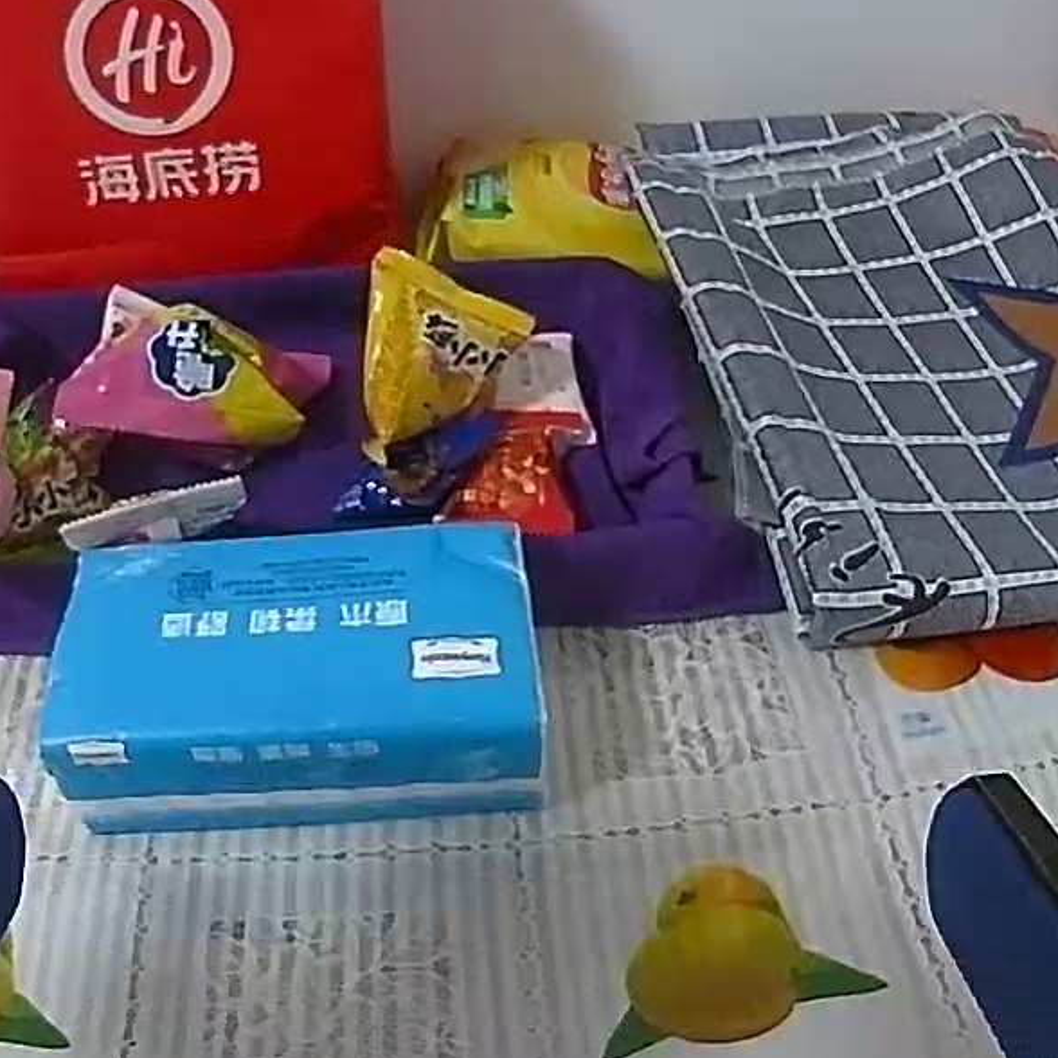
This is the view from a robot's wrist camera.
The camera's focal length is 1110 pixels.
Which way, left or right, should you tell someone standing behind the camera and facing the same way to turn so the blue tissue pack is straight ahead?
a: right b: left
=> b
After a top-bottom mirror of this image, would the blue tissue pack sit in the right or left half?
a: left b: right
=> a
